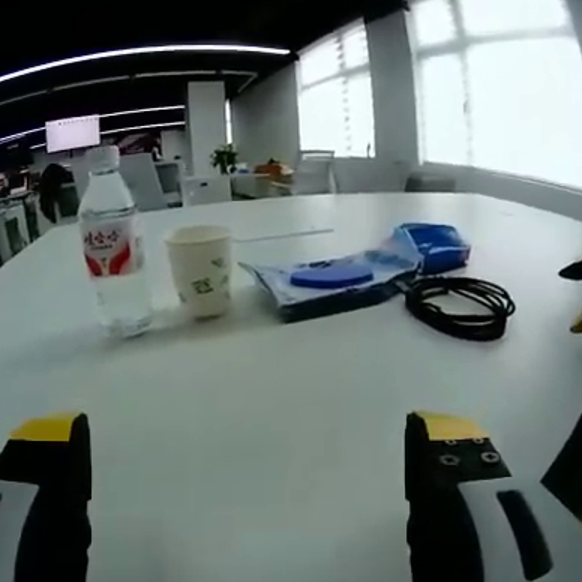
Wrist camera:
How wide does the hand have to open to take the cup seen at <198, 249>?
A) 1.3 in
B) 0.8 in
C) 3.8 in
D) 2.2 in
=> D
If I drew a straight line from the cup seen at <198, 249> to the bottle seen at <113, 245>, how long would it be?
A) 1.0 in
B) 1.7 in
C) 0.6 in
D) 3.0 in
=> D
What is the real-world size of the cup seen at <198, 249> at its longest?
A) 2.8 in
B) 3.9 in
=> B
